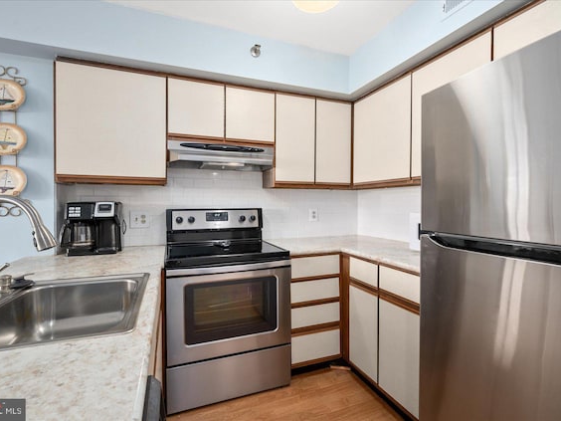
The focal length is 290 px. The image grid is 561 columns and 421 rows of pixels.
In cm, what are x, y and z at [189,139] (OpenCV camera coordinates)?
(-64, -50, 205)

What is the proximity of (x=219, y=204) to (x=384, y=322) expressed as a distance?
150cm

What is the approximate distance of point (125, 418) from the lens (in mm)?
470

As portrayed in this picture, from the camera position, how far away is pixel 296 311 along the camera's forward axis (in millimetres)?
2057

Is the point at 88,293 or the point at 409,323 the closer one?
the point at 88,293

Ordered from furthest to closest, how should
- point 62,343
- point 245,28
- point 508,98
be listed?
point 245,28 → point 508,98 → point 62,343

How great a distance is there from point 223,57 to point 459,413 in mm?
2275

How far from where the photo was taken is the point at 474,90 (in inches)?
39.1

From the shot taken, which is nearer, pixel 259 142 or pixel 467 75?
pixel 467 75

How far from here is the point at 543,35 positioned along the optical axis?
1.26m

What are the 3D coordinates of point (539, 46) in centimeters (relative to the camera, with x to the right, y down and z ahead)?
(72, -46, 83)

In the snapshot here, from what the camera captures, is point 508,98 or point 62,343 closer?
point 62,343

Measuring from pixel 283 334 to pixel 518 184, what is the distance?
1.58 meters

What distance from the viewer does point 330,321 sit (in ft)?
7.11

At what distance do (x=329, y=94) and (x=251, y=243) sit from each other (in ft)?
4.50

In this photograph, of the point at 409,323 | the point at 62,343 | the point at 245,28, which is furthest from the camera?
the point at 245,28

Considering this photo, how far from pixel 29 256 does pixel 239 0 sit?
200 centimetres

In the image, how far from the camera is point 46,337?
1.08m

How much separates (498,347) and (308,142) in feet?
6.01

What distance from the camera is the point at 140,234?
7.33ft

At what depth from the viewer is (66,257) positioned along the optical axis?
1764 millimetres

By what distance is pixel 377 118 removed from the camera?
2257 mm

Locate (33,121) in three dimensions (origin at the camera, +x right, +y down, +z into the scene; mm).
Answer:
(-1522, -545, 1776)
